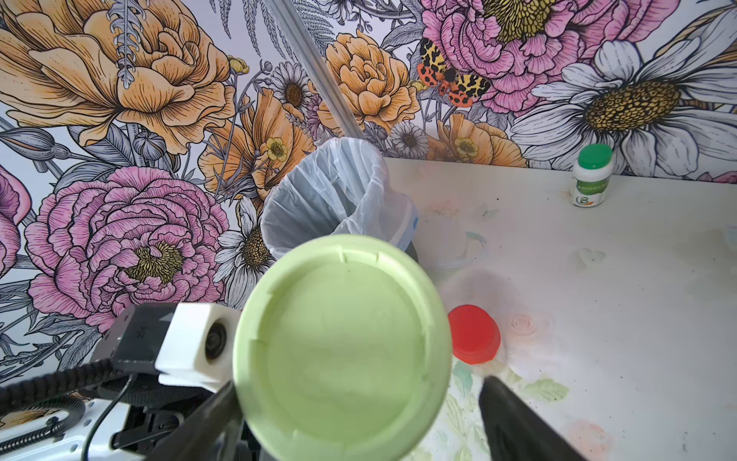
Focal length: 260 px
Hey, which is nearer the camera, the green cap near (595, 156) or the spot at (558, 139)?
green cap near (595, 156)
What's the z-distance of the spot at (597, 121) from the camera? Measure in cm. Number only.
43.8
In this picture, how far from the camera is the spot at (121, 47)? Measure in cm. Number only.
44.8
